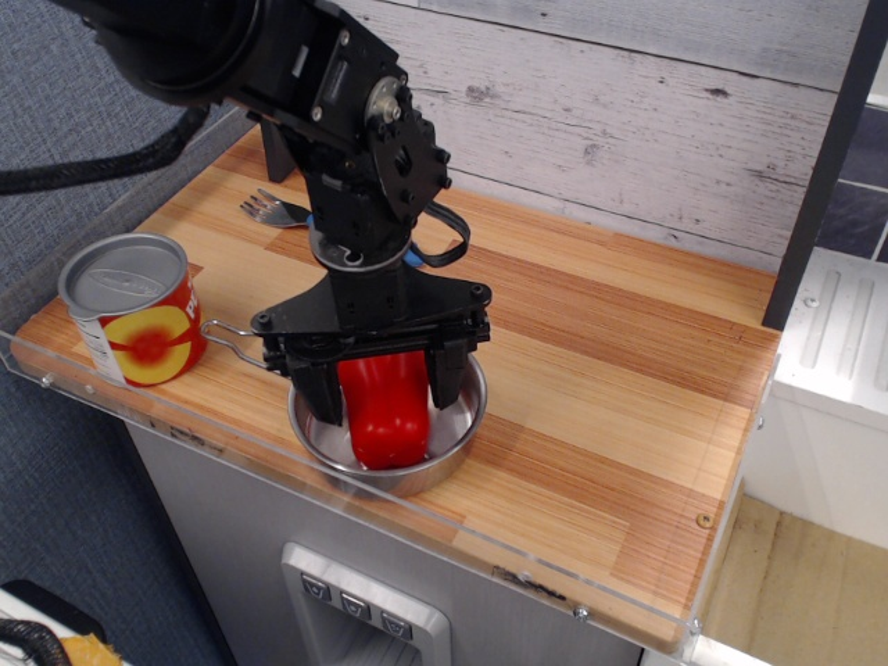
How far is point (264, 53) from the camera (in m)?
0.20
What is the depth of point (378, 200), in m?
0.30
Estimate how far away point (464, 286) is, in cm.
36.7
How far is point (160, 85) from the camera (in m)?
0.21
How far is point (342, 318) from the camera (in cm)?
34.8
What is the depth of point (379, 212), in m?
0.30
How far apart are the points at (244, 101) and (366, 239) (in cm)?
9.3
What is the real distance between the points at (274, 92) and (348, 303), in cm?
12.3
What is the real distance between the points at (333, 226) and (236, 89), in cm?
10.0
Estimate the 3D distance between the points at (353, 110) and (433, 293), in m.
0.12
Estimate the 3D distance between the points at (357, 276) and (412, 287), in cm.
4.3
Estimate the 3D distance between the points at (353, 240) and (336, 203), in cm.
1.7
